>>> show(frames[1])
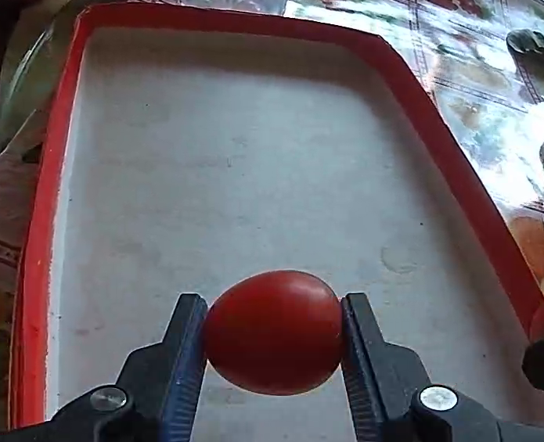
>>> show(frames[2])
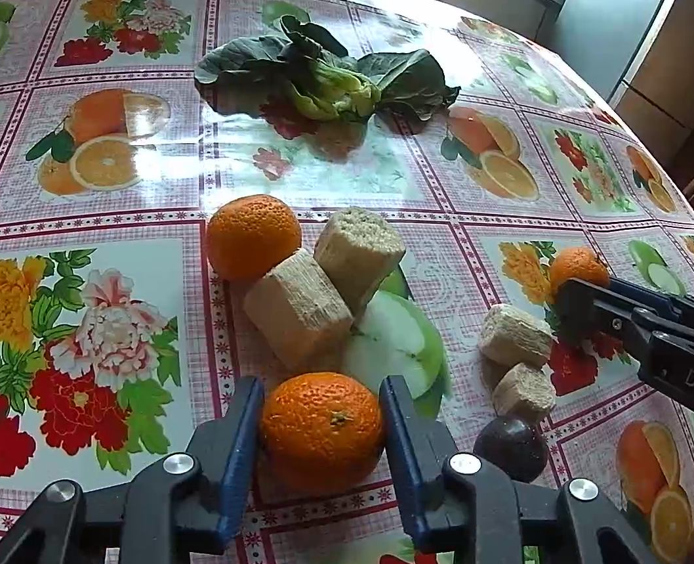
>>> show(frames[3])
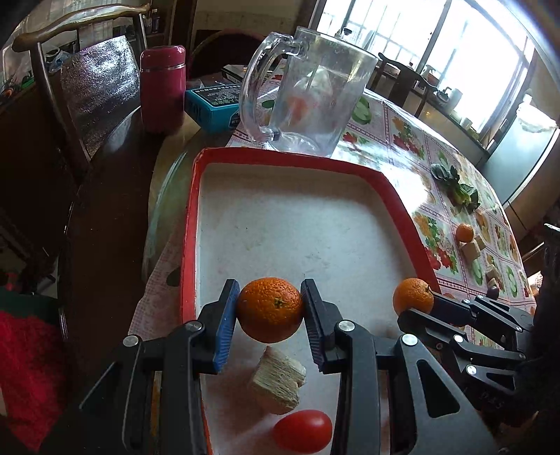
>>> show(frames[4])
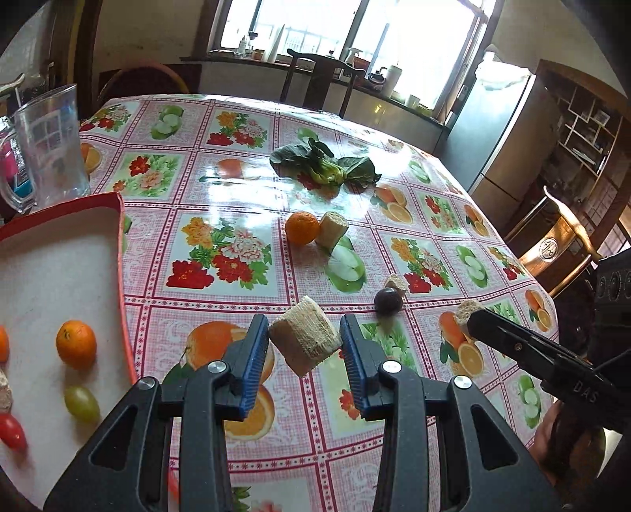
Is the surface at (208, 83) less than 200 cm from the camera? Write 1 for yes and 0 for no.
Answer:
1
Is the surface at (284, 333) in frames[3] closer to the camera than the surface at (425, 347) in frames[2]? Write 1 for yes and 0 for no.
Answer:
1
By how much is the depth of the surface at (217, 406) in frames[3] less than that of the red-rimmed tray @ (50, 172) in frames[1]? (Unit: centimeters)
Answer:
8.7
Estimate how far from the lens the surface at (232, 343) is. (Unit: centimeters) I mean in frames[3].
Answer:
12.3
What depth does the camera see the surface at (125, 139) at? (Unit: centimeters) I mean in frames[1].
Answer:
23.5
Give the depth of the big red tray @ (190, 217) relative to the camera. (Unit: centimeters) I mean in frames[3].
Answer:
13.8
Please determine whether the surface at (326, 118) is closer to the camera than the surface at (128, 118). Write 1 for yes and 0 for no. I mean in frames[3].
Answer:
1
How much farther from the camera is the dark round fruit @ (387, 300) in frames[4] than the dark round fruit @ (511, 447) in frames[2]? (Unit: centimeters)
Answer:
9.6
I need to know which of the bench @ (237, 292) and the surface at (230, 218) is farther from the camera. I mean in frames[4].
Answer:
surface at (230, 218)
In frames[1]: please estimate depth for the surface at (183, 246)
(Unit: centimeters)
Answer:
20.4
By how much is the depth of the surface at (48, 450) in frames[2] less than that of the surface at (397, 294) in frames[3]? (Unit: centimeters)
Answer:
3.9
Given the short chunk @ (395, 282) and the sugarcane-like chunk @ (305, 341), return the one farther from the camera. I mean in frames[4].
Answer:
short chunk
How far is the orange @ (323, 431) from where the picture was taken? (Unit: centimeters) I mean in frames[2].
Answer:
9.8
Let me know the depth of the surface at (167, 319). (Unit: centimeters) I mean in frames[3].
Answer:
12.2
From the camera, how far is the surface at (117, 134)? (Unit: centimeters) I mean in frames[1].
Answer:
23.6
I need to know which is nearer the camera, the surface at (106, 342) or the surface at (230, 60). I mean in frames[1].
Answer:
surface at (106, 342)
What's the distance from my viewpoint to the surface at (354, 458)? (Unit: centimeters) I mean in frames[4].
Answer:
12.8
